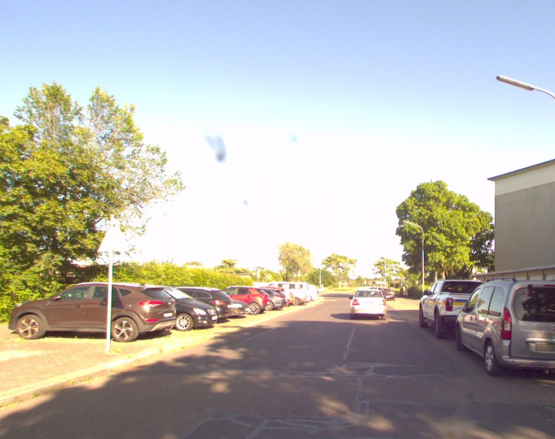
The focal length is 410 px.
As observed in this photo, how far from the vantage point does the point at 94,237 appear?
18.1m

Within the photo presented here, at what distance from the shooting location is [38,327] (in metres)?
12.4

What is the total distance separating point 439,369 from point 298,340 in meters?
5.06

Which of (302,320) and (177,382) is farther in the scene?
(302,320)

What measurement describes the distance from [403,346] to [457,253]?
1494 inches

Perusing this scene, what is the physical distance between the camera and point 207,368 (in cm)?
790

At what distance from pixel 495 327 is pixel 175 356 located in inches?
273

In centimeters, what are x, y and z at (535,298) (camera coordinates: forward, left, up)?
(611, -438, -127)

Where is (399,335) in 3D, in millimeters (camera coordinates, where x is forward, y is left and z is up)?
(12116, -3917, -3614)

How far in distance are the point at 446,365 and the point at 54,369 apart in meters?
7.40

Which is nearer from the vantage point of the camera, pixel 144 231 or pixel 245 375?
pixel 245 375

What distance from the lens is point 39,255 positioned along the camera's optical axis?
1948 centimetres

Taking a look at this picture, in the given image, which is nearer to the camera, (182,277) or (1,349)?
(1,349)

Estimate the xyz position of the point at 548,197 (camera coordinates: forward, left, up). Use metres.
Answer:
(44.62, -32.66, 3.00)

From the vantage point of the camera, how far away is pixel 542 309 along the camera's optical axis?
6.00 meters

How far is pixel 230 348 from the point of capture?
412 inches

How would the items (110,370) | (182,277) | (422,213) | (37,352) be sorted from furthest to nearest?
(422,213) > (182,277) > (37,352) > (110,370)

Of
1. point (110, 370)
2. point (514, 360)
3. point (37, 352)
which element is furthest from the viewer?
point (37, 352)

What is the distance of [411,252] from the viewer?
46462 mm

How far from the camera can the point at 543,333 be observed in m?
5.89

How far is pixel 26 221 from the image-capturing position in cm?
1698

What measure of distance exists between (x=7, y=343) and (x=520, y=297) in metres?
11.9

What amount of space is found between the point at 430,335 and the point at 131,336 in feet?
29.3
